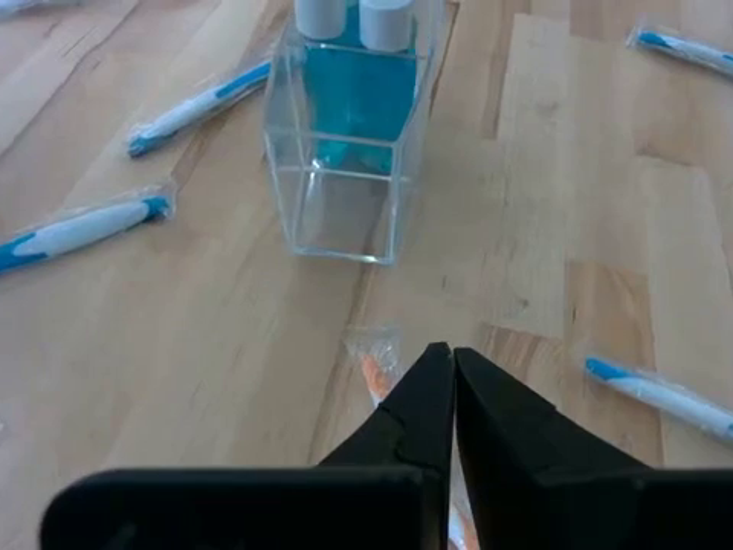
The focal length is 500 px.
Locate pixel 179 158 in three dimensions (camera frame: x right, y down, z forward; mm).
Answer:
(-105, -66, 289)

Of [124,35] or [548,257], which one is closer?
[548,257]

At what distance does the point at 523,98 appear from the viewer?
12.71 inches

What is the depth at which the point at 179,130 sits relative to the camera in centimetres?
30.0

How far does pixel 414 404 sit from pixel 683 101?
354mm

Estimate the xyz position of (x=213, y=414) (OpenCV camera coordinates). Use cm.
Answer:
(-6.2, 5.7, 20.7)

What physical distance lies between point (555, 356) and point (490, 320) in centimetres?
3.3

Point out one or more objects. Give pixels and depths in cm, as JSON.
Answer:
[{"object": "wrapped orange toothbrush", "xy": [371, 367], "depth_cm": 21.8}]

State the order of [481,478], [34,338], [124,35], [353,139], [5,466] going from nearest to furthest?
1. [481,478]
2. [5,466]
3. [34,338]
4. [353,139]
5. [124,35]

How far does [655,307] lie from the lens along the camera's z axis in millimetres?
233

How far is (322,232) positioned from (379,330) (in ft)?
0.21

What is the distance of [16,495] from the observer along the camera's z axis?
0.627 feet

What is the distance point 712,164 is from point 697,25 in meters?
0.17

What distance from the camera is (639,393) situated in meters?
0.20

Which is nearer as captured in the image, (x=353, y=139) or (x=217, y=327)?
(x=217, y=327)

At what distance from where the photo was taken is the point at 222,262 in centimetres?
24.9

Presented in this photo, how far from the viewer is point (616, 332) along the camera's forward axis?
0.741 feet

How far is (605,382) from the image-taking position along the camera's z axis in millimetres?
209
